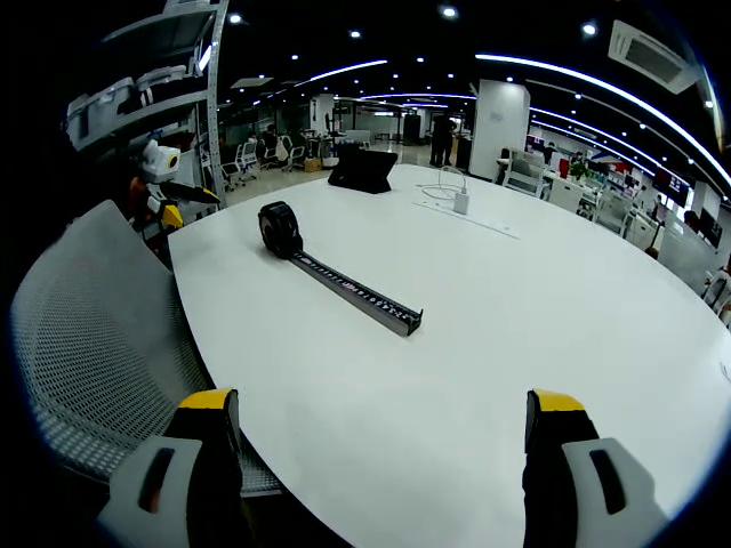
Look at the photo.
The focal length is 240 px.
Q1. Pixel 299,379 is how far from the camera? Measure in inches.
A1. approx. 8.2 inches

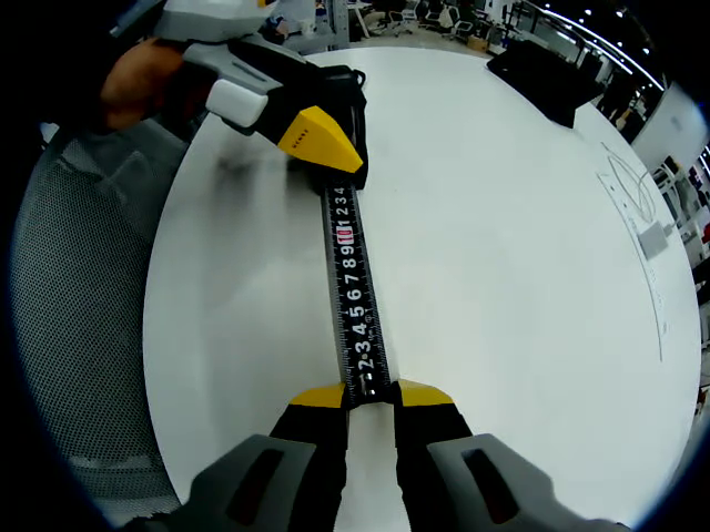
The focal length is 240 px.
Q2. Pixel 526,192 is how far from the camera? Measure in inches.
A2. approx. 6.9 inches

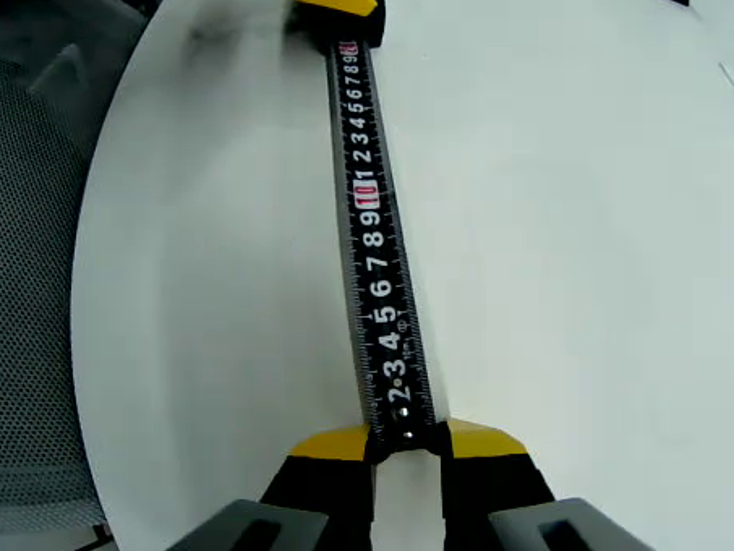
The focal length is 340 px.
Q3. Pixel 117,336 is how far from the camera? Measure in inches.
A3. approx. 5.8 inches

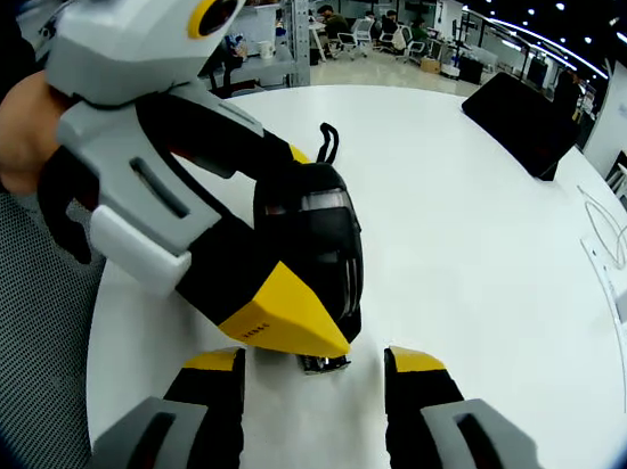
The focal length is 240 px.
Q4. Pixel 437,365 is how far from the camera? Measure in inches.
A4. approx. 3.2 inches

